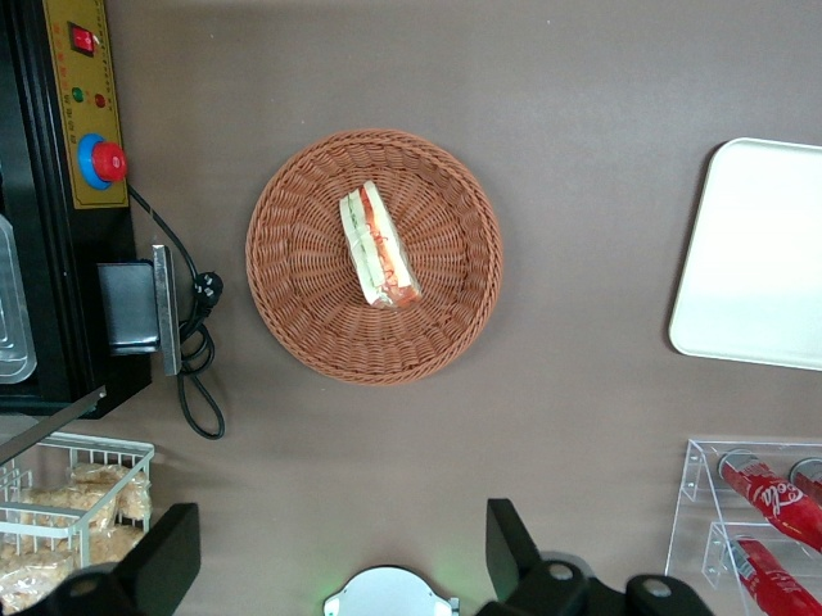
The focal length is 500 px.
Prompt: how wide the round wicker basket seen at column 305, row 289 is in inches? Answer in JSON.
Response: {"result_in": 11.5}

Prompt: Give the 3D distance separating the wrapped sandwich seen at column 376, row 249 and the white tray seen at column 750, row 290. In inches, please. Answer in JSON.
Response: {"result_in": 18.4}

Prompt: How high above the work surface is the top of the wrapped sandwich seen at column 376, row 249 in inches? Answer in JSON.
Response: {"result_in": 5.2}

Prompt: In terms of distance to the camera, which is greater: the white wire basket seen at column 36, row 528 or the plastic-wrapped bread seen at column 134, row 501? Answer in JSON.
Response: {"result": "plastic-wrapped bread"}

